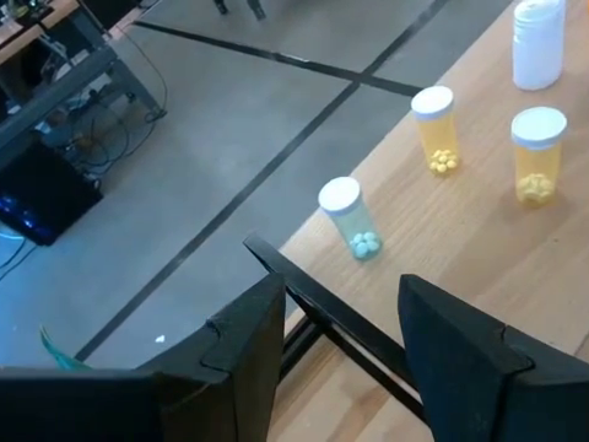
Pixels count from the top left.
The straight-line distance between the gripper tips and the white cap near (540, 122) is 171 mm.
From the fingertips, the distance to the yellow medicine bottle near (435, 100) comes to 190 mm.
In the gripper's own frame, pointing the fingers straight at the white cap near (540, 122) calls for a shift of 113 mm to the right and 34 mm up.
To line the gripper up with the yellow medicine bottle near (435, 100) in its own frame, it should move 68 mm to the right and 43 mm up.
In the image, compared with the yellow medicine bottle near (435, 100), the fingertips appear lower.
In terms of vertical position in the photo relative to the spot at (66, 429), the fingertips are further up.
